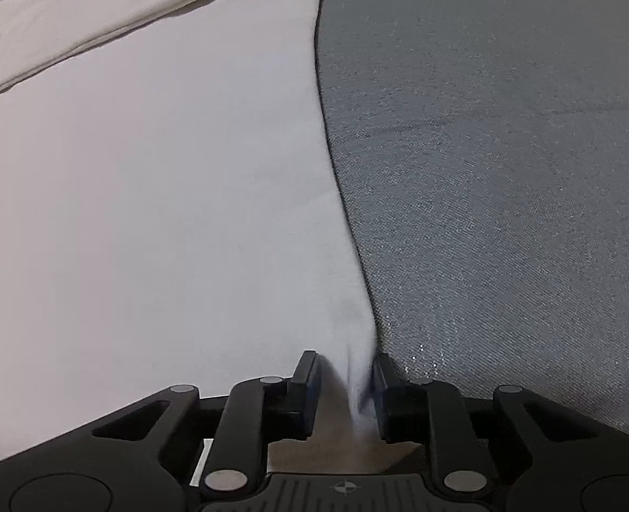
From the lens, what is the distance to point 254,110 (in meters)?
0.218

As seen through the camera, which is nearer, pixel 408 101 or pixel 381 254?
pixel 381 254

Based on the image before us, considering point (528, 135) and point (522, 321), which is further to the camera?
point (528, 135)

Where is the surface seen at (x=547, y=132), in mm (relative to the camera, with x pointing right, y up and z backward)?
(126, 69, -190)

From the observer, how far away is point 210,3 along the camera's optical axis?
26.7 cm

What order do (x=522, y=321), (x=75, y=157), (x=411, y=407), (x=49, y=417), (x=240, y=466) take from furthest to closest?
(x=75, y=157), (x=49, y=417), (x=522, y=321), (x=411, y=407), (x=240, y=466)

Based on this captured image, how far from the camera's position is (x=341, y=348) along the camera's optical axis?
156 mm

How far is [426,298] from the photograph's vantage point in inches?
6.69

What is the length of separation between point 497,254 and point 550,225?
3.3 centimetres

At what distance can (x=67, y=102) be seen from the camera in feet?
0.843

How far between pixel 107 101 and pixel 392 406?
26.8 centimetres

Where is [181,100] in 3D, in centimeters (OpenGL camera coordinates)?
(-8.4, 9.7, -23.2)

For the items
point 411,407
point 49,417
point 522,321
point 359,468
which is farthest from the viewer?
point 49,417

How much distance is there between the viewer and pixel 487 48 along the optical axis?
21.6cm

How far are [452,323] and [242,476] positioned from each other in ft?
0.419

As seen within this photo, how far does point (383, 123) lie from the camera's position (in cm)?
20.4

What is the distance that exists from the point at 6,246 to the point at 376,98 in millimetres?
261

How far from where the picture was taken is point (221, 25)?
0.254 m

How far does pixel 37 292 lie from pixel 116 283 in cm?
6.7

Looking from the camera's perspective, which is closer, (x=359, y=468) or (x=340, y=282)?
(x=359, y=468)

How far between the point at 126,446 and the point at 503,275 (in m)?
0.161

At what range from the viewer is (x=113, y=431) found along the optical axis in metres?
0.073

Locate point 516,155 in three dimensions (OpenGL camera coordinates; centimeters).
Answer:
(10.3, 5.3, -18.7)
